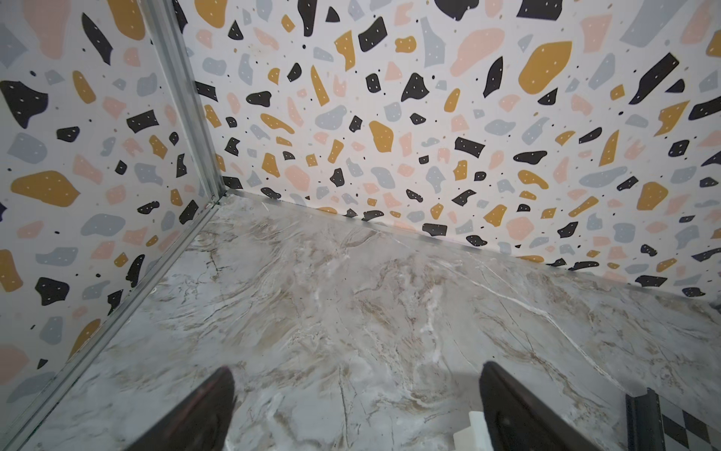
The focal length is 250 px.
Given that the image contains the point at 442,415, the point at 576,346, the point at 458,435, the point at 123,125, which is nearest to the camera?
the point at 458,435

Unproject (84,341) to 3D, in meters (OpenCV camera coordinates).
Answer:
(-0.419, 0.159, 0.385)

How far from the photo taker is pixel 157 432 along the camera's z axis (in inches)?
2.55

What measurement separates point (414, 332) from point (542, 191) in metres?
0.357

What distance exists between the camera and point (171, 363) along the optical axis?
345 millimetres

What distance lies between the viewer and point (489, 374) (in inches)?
3.44

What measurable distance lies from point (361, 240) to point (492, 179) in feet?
0.928

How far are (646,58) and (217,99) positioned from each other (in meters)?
0.663

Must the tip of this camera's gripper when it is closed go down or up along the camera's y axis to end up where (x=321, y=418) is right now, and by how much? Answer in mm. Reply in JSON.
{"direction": "down", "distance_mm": 180}

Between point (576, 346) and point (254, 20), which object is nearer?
point (254, 20)

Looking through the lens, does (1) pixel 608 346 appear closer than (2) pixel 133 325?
No

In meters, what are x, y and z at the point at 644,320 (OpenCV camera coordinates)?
(0.571, 0.169, 0.500)

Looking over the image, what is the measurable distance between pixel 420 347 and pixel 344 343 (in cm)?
12.3

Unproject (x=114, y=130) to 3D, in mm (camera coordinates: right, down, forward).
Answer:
(-354, -135, 367)

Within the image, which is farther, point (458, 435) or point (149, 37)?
point (149, 37)

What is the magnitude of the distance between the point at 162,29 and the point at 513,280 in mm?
739

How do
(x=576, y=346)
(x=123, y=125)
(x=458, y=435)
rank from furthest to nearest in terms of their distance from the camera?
(x=576, y=346)
(x=123, y=125)
(x=458, y=435)

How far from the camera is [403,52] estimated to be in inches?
14.93

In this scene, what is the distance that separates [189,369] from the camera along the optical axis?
344mm

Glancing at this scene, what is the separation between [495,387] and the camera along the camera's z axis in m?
0.083

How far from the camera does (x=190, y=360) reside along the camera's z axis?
0.350m

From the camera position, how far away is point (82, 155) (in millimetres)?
336

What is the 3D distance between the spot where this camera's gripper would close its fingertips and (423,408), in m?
0.328

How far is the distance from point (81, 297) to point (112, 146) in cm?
21.3

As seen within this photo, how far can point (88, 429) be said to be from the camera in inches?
11.47

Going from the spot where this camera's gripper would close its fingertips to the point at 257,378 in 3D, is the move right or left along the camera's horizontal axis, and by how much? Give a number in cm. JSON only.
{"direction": "left", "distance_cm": 13.8}

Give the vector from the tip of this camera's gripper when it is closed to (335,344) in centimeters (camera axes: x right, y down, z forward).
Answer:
(-3.4, 11.6, 29.7)
